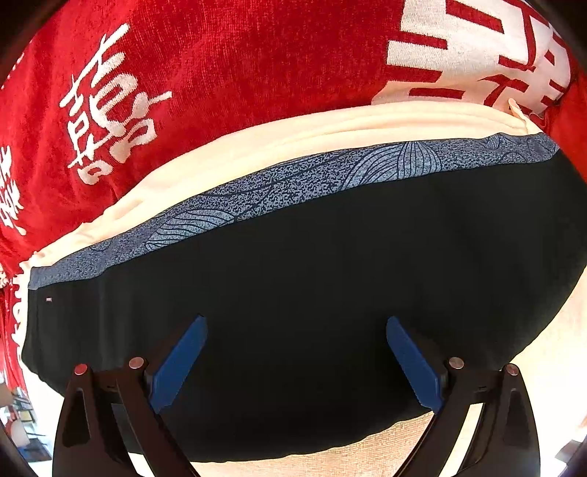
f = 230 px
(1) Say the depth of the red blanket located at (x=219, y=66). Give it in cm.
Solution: 12.3 centimeters
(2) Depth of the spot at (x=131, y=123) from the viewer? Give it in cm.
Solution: 14.6 centimeters
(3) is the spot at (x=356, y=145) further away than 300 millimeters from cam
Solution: no
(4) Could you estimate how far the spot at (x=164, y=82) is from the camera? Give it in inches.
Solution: 4.8 inches
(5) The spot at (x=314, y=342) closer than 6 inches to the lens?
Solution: yes
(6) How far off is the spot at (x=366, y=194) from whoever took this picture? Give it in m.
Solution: 0.148 meters
